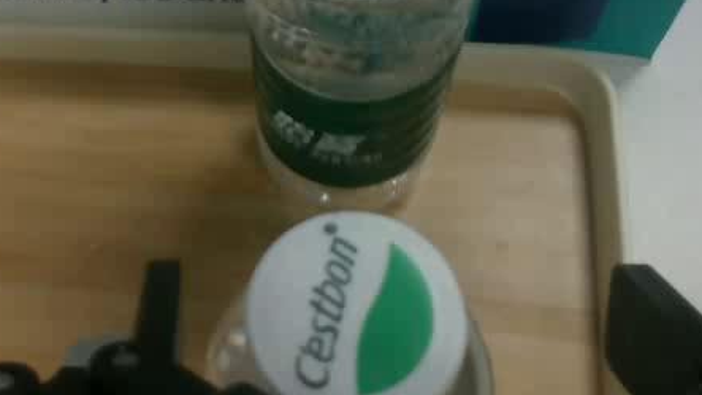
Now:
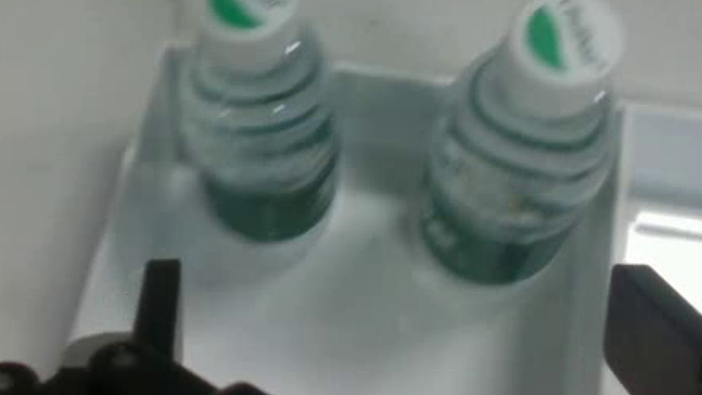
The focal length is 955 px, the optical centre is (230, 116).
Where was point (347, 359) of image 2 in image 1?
out of view
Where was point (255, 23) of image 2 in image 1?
out of view
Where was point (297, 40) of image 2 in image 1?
out of view
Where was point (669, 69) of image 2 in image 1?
out of view
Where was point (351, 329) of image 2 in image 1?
out of view
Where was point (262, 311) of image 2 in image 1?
out of view
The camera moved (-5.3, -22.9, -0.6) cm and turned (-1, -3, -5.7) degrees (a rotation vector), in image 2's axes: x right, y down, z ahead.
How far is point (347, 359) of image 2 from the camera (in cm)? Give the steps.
Same point in image 1: out of view, so can't triangulate
Estimated depth ≈ 42.4 cm
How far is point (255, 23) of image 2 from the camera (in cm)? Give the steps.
Same point in image 1: out of view, so can't triangulate
Estimated depth ≈ 28.3 cm
